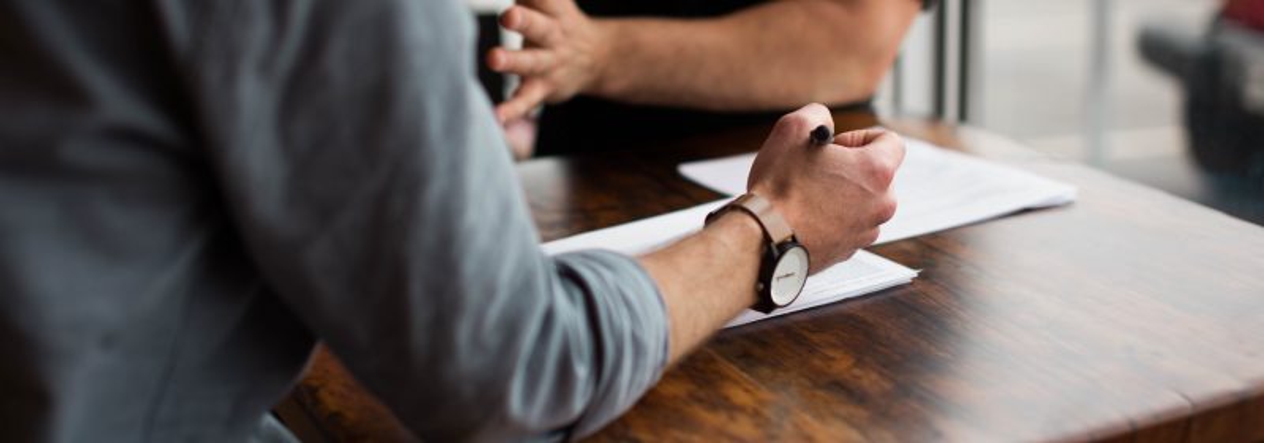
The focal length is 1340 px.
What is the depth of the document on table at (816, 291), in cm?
118.5
